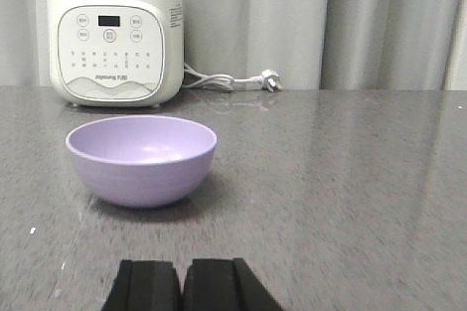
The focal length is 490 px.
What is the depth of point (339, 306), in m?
0.313
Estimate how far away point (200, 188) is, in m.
0.478
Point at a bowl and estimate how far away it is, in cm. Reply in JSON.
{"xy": [125, 175], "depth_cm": 38.4}
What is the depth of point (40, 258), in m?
0.360
